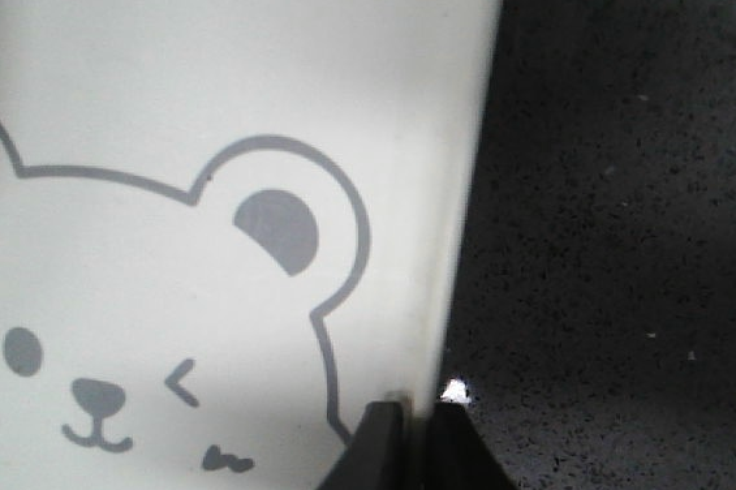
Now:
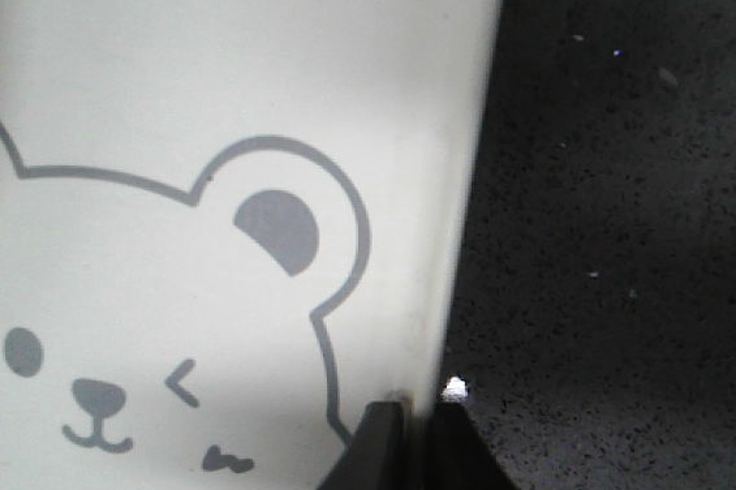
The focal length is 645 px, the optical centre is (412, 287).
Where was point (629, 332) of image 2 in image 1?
[688, 397]
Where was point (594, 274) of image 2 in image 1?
[654, 336]
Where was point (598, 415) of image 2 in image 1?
[653, 478]
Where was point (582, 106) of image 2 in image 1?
[648, 168]
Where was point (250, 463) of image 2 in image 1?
moved
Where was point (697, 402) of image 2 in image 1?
out of view
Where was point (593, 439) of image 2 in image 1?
out of view
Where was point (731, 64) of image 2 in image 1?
out of view
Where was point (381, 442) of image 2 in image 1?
on the gripper
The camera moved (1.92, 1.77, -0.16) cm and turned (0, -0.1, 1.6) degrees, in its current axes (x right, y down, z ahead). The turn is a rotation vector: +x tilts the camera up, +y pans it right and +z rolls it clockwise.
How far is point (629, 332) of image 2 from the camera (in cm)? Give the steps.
Same point in image 1: (688, 397)
Lens distortion: small
Without the rotation = (688, 397) rotated by (0, 0.1, -1.6) degrees = (692, 389)
Disparity in x = 692 − 629 = 63 px
Pixels from centre = 692 − 412 = 280 px
Depth = (focal length × move right − pixels from centre × move ahead) ÷ disparity = (645 × 1.92 − 280 × (-0.16)) ÷ 63 = (1238.4 − (-44.8)) ÷ 63 = 1283.2 ÷ 63 = 20.4 cm
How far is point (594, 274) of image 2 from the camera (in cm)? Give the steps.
Same point in image 1: (654, 336)
Lens distortion: small
Without the rotation = (654, 336) rotated by (0, 0.1, -1.6) degrees = (657, 329)
Disparity in x = 657 − 594 = 63 px
Pixels from centre = 657 − 412 = 245 px
Depth = (focal length × move right − pixels from centre × move ahead) ÷ disparity = (645 × 1.92 − 245 × (-0.16)) ÷ 63 = (1238.4 − (-39.2)) ÷ 63 = 1277.6 ÷ 63 = 20.3 cm
